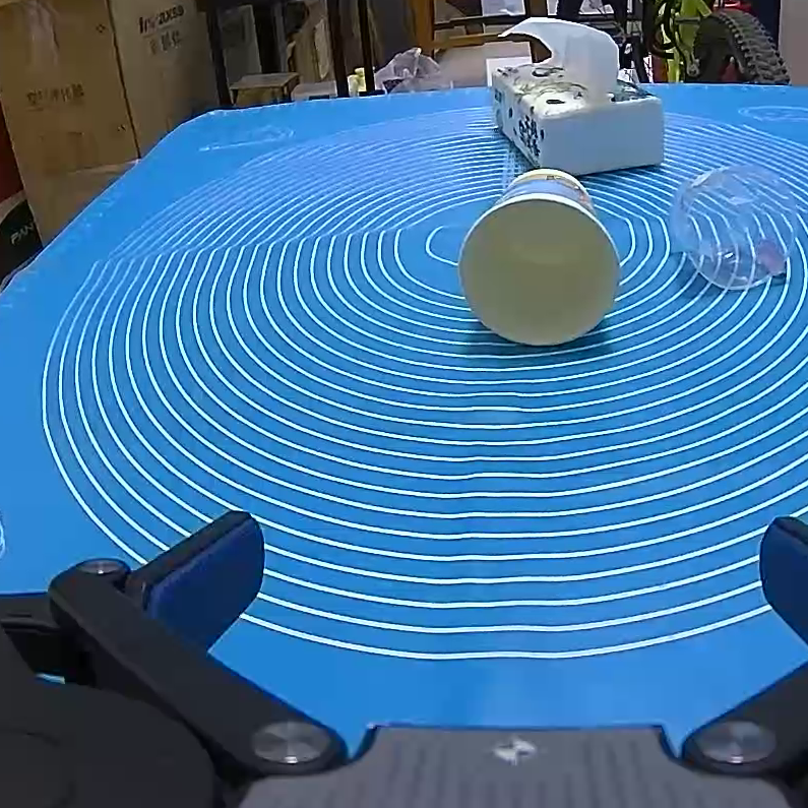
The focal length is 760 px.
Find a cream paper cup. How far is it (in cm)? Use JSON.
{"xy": [535, 260], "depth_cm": 32.5}
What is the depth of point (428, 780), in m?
0.055
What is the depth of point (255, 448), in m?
0.293
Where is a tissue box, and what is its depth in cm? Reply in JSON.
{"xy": [546, 114], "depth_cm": 48.1}
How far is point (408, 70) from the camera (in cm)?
177.4
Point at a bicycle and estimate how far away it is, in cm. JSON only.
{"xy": [676, 26], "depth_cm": 110.1}
